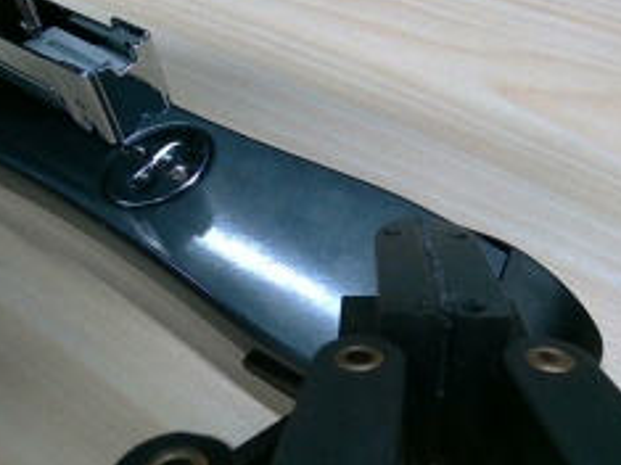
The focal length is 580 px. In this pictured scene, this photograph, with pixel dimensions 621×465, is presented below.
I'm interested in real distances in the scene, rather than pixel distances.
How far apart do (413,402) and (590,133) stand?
11.7cm

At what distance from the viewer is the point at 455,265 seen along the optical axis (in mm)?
87

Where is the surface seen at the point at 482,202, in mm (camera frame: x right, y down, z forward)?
(45, -8, 146)

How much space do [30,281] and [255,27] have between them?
114 mm

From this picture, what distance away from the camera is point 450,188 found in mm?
150

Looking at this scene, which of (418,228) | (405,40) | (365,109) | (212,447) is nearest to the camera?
(212,447)

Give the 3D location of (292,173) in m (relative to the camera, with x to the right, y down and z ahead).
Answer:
(-0.004, -0.014, 0.135)

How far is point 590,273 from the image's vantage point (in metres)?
0.130

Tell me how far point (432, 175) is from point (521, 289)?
65mm

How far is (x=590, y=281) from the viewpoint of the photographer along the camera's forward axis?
5.05 inches

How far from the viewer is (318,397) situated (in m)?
0.065

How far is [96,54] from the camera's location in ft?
0.414

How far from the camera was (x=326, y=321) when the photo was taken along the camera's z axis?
0.093m

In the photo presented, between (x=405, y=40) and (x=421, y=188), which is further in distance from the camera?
(x=405, y=40)

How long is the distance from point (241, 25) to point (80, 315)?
0.120m

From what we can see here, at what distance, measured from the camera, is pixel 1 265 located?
0.147 m

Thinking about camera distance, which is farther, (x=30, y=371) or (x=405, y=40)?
(x=405, y=40)

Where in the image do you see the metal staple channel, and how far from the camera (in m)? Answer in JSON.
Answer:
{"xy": [80, 59], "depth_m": 0.126}

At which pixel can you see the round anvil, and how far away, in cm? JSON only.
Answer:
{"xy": [157, 165], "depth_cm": 13.6}
